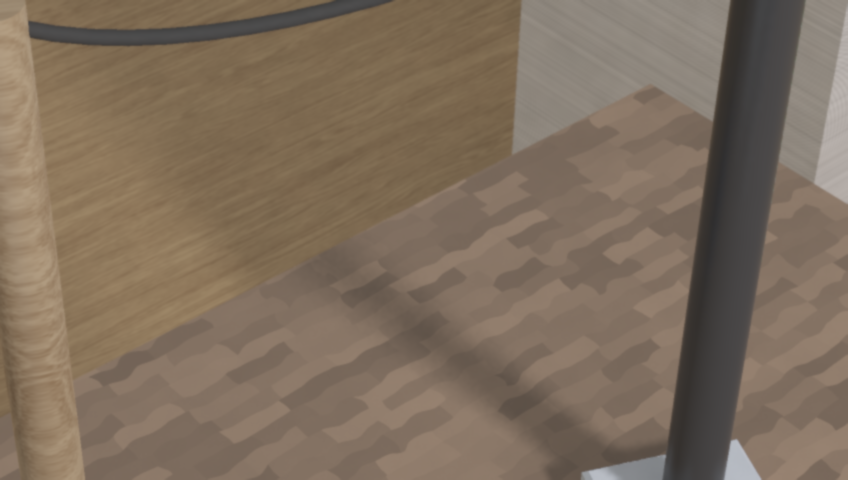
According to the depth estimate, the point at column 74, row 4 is 277 cm from the camera.
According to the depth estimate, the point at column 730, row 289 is 67 cm from the camera.
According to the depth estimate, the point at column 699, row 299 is 68 cm from the camera.
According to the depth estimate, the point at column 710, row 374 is 69 cm from the camera.
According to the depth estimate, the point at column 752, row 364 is 84 cm from the camera.
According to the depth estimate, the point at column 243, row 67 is 266 cm from the camera.
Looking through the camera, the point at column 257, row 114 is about 257 cm away.
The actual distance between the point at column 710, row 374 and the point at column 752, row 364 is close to 15 cm.
